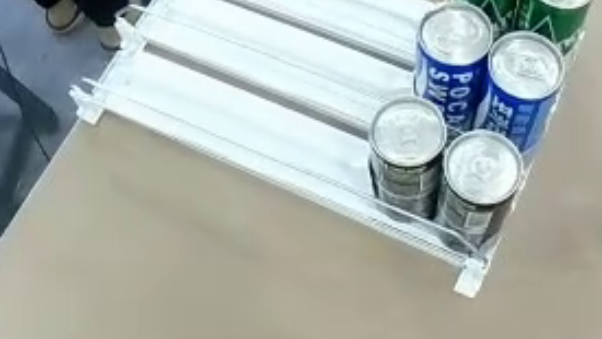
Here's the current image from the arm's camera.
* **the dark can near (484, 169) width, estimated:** 50 mm.
